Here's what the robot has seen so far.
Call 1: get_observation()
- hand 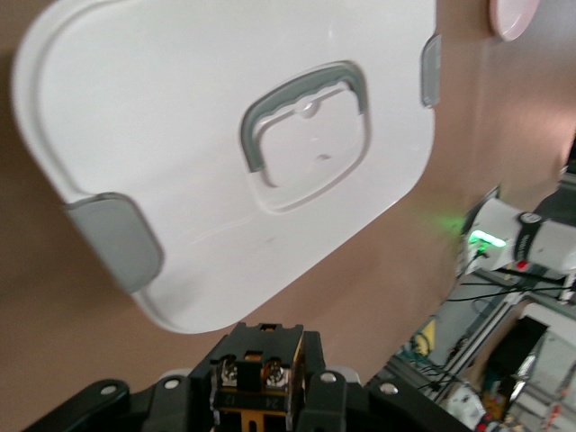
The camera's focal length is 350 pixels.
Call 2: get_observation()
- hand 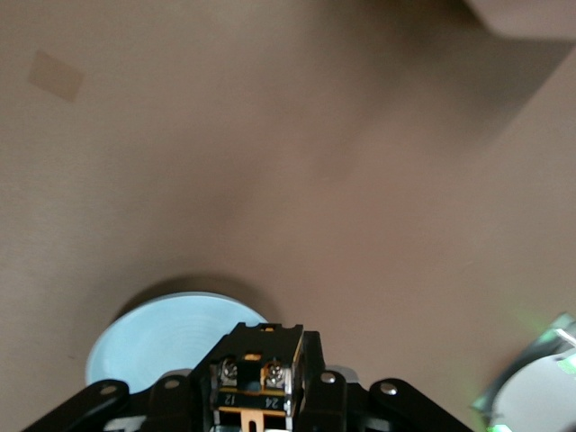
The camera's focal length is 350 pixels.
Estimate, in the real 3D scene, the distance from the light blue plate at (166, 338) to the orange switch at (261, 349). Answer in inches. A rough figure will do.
about 10 inches
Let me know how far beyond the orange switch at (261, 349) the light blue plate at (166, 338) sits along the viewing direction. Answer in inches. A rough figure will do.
about 9 inches
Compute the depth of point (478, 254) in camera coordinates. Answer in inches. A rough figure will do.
about 16 inches
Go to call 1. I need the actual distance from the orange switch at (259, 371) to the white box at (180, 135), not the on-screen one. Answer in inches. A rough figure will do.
about 6 inches
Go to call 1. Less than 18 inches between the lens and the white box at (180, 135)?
yep
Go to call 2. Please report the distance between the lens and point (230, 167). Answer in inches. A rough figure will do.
about 12 inches
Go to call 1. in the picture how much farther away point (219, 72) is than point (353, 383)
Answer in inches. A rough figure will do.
about 3 inches
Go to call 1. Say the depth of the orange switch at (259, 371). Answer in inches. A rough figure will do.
about 5 inches
